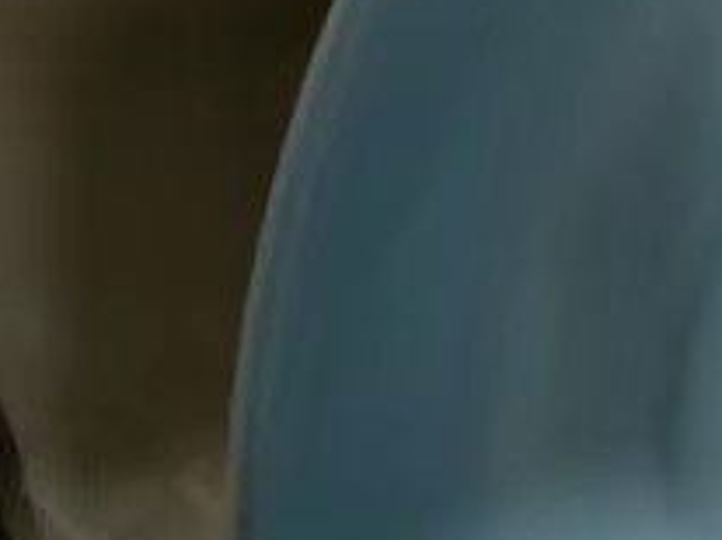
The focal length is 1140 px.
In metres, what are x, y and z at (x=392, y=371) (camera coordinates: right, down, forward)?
(0.003, 0.009, 0.098)

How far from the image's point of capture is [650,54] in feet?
0.346

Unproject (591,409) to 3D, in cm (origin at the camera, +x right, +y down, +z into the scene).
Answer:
(2.3, 1.4, 11.0)

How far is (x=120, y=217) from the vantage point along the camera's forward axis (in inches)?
4.81

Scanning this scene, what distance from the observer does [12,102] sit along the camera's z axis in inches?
4.80

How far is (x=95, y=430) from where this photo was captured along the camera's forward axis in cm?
12.3

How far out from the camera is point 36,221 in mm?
122

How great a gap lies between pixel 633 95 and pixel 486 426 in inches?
1.33

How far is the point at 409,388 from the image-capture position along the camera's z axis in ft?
0.324

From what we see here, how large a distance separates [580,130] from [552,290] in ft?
0.049

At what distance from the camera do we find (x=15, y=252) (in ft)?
0.402

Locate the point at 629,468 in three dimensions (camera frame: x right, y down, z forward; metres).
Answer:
(0.027, 0.020, 0.112)

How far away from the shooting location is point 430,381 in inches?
3.93

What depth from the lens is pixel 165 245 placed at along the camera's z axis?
122 mm

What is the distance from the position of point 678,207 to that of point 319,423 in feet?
0.141

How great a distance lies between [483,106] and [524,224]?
12 millimetres

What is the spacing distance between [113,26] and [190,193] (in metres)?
0.019
